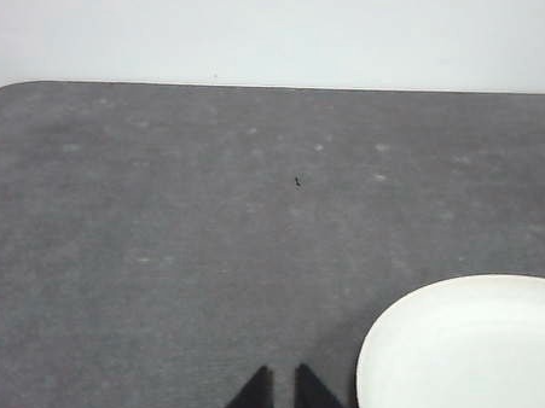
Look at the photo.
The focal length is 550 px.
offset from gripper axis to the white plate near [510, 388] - right: 5 inches and down: 4 inches
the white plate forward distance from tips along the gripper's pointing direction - 6 inches
